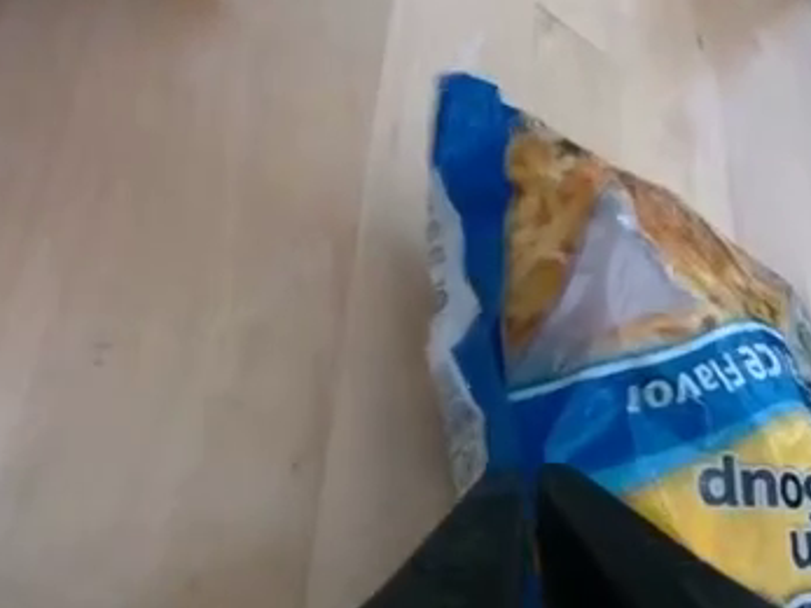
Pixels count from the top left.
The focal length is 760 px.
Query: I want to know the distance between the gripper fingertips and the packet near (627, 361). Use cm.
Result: 2.8
